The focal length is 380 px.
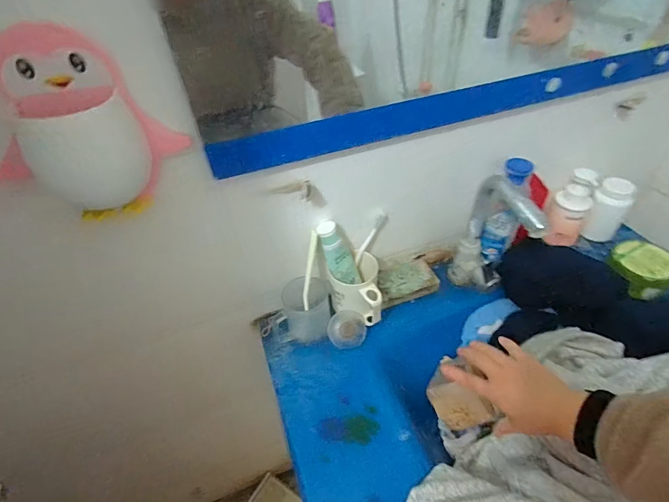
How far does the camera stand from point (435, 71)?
4.452 feet

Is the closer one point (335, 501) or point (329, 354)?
point (335, 501)

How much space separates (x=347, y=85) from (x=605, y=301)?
2.263 ft

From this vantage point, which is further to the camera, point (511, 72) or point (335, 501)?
point (511, 72)

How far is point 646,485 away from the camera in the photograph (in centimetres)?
31.6

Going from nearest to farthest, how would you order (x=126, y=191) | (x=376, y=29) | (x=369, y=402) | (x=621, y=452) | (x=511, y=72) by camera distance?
(x=621, y=452), (x=126, y=191), (x=369, y=402), (x=511, y=72), (x=376, y=29)

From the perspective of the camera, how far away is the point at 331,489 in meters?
0.479

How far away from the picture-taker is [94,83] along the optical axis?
0.358 meters

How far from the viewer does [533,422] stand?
1.427 feet

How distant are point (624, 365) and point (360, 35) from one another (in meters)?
1.793

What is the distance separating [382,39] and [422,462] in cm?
175.8

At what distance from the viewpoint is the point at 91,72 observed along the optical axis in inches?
13.89

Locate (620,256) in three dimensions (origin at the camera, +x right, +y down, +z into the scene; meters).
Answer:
(0.498, 0.010, 0.655)

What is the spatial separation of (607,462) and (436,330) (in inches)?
14.01

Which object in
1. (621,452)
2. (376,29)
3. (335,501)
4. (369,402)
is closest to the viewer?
(621,452)

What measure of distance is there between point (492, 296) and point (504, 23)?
749mm

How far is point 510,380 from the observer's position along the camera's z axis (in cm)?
46.5

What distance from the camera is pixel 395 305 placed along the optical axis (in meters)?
0.671

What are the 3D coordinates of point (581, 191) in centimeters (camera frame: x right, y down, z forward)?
(44.2, -10.5, 67.3)

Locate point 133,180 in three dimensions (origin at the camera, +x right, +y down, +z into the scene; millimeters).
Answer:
(-219, -77, 410)

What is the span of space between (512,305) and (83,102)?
0.674 meters

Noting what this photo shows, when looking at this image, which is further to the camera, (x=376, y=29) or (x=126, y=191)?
(x=376, y=29)

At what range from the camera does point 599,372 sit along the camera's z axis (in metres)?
0.529
